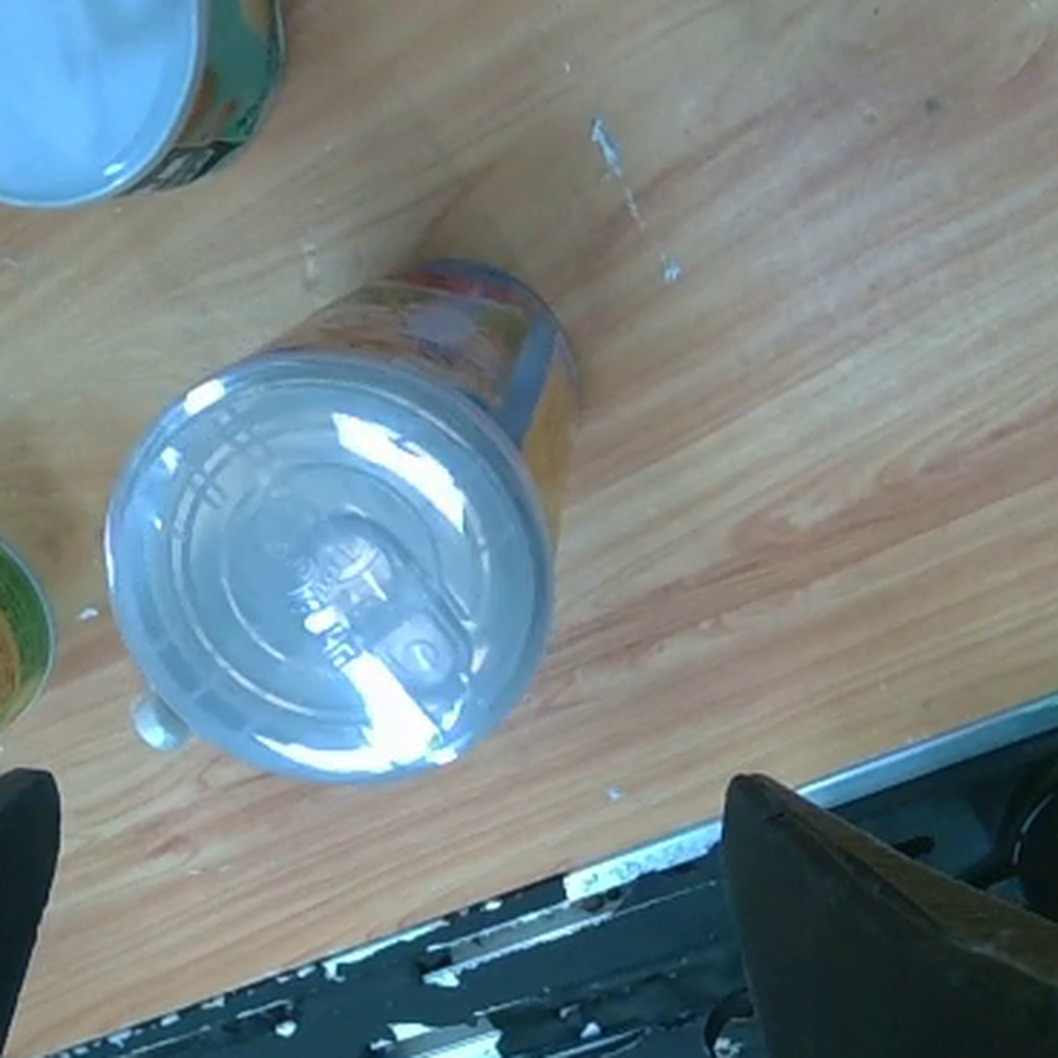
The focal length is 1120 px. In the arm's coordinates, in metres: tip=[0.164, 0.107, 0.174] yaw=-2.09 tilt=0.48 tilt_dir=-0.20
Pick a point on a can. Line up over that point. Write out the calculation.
Can: pixel (44, 93)
Spot straight below the gripper: (412, 741)
Error right in the picture ≈ -0.083 m
Error up in the picture ≈ 0.092 m
Picture right, in the arm's axes = (cos(yaw), sin(yaw)) = (cos(-2.09), sin(-2.09)) = (-0.496, -0.868)
Picture up, in the arm's axes = (-sin(yaw), cos(yaw)) = (0.868, -0.496)
Move = error right * picture right + error up * picture up = -0.083 * (-0.496, -0.868) + 0.092 * (0.868, -0.496) = (0.121, 0.026) m
New position = tip + move = (0.164, 0.107) + (0.121, 0.026) = (0.285, 0.133) m
Length of the move = sqrt(0.121^2 + 0.026^2) = 0.124 m
Lined up already (within 0.02 m)? 0.124 >= 0.02, so no
